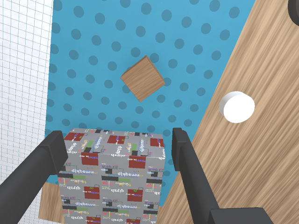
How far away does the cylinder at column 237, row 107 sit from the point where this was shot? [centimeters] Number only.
33.1

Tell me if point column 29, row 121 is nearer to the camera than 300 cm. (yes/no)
Yes

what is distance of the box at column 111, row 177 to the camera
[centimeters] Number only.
32.0

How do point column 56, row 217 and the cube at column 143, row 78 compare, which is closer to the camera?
cube at column 143, row 78

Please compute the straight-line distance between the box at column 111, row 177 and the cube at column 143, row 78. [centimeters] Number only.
18.8

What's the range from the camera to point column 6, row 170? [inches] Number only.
62.0

